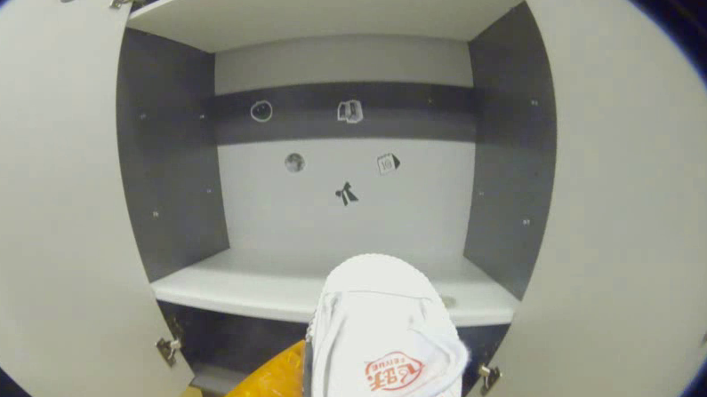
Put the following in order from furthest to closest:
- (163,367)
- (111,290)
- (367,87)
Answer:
1. (367,87)
2. (163,367)
3. (111,290)

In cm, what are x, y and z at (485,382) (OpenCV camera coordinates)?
(19.0, 26.6, 27.6)

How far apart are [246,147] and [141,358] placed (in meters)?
0.46

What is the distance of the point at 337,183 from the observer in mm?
536

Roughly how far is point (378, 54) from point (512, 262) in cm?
44.7

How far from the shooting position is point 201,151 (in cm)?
46.3

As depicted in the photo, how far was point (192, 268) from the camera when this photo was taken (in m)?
0.40

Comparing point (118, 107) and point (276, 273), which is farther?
point (276, 273)

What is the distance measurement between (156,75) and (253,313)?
404mm

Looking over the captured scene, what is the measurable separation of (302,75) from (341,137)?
0.16m

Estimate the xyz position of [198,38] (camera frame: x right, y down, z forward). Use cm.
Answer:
(-25.1, -33.4, 37.0)

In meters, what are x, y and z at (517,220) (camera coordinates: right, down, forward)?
(0.218, 0.025, 0.332)

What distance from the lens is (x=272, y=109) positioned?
1.656 feet

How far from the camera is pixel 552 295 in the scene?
0.692 ft

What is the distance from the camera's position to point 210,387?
316 millimetres

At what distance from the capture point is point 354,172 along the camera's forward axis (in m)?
0.53

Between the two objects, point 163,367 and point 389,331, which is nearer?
point 389,331

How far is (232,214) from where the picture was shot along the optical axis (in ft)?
1.84

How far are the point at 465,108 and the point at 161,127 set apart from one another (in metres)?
0.51

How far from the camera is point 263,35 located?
431 millimetres

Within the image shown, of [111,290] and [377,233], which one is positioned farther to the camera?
[377,233]

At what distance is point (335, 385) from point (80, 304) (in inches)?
11.40

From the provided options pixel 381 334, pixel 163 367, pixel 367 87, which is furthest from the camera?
pixel 367 87
